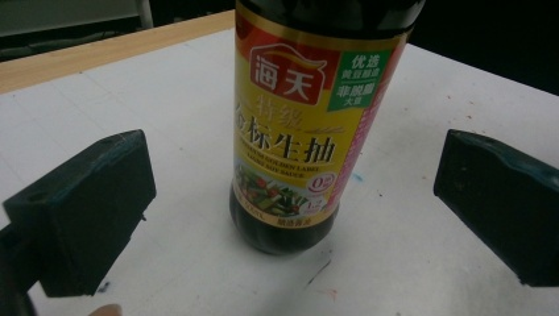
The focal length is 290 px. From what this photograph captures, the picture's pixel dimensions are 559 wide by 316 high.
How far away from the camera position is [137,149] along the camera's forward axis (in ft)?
0.25

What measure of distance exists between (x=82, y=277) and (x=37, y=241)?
0.01m

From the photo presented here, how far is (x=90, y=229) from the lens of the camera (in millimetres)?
60

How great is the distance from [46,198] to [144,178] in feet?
0.09

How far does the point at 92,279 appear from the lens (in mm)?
61

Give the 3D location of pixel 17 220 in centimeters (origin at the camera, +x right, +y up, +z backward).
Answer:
(-4.9, -1.2, -5.3)

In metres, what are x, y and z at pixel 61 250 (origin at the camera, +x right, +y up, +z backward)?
(-0.043, -0.018, -0.055)

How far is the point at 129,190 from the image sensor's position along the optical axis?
72 mm

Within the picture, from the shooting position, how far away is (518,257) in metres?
0.07

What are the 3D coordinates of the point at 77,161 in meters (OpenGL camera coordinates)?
(-0.045, -0.001, -0.064)

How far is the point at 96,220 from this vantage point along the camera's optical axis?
62 millimetres

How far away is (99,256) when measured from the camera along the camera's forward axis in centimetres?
6.3

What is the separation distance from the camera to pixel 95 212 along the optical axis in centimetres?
6.2

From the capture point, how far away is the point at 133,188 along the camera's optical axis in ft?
0.24
